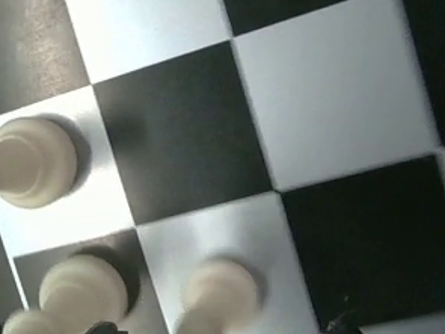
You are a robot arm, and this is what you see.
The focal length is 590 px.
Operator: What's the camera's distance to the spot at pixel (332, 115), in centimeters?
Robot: 11.4 centimeters.
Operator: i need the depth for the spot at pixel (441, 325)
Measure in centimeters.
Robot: 11.6 centimeters.
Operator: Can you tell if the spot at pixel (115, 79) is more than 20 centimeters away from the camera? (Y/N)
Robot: N.
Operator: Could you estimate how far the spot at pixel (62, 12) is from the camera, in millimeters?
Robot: 123 millimeters.
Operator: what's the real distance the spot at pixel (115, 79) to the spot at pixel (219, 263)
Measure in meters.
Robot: 0.044 meters.
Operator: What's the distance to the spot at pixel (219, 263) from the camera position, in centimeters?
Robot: 12.2 centimeters.
